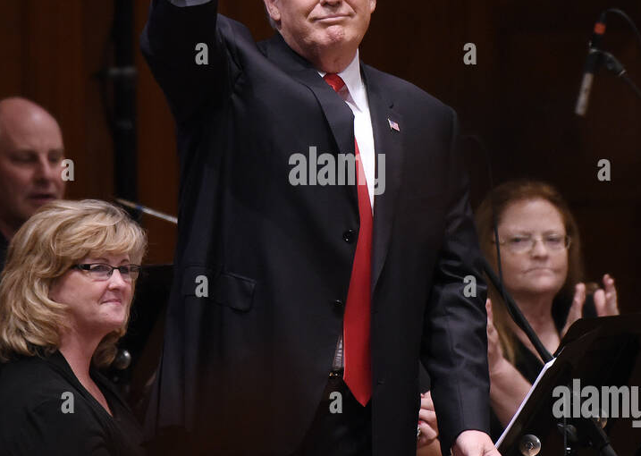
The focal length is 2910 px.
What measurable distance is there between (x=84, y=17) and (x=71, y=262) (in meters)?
2.68

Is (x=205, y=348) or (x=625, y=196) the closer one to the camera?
(x=205, y=348)

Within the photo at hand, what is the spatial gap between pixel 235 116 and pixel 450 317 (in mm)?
594

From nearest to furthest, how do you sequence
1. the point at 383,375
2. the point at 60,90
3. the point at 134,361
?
1. the point at 383,375
2. the point at 134,361
3. the point at 60,90

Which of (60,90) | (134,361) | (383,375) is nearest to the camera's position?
(383,375)

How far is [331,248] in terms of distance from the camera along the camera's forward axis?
17.9 feet

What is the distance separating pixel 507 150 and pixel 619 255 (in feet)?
1.62

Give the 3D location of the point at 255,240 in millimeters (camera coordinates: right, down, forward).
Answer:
(-122, 24, 5435)

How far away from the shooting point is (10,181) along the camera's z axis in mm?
7961

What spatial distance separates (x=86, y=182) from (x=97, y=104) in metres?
0.25

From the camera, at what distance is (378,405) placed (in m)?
5.38

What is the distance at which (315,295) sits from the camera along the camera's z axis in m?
5.43

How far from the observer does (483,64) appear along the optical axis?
927cm

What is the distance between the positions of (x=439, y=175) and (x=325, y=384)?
0.57m

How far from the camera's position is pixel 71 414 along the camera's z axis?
18.9ft

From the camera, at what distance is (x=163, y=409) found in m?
5.43

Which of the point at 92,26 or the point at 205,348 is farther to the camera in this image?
the point at 92,26

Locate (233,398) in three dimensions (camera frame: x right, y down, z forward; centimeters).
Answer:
(-16, 31, 533)

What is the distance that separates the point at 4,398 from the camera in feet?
19.1

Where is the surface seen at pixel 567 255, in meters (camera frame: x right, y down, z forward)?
(0.67, 0.07, 7.95)

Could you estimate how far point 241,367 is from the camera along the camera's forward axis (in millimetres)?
5377

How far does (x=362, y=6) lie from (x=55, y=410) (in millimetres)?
1004
